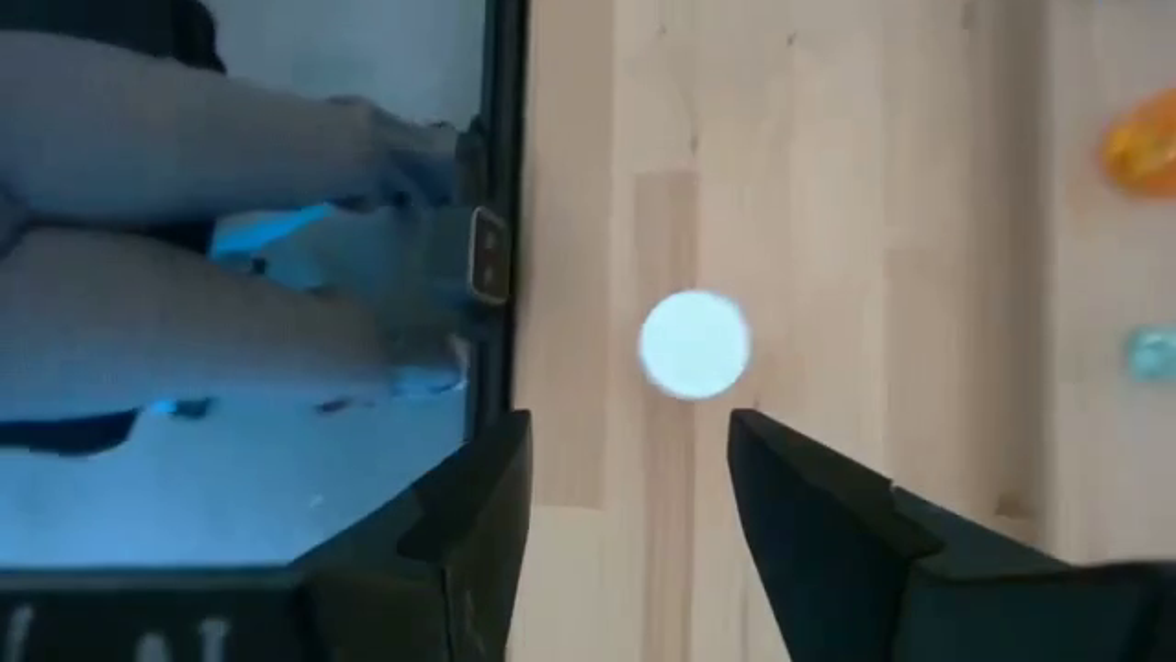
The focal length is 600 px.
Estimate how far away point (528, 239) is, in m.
0.34
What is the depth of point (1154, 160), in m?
0.23
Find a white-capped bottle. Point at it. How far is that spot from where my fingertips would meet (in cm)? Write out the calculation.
Where the fingertips would meet: pixel (642, 429), depth ≈ 10.9 cm
White-capped bottle: pixel (695, 344), depth ≈ 24.7 cm
Forward = object depth − fingertip depth = 24.7 − 10.9 = 13.8 cm
Right of the fingertips ≈ 3.5 cm
Down from the fingertips ≈ -1.2 cm
Straight-line distance = √(forward² + right² + down²) = √(13.8² + 3.5² + (-1.2)²) = 14.3 cm
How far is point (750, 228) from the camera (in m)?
0.31
